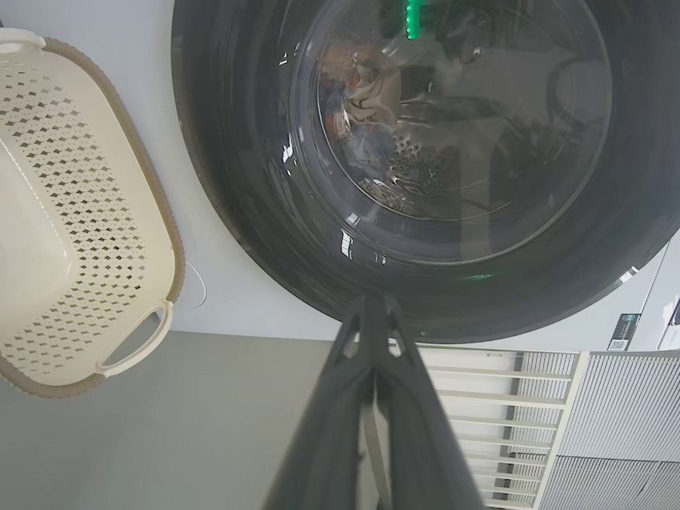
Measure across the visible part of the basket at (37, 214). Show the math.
Real size ≈ 29.9 cm
Endpoints: (37, 36), (37, 394)
Size in the image = 394 − 36 = 358 px
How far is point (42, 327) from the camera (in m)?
0.405
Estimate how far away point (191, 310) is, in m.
0.543
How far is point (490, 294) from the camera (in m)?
0.398
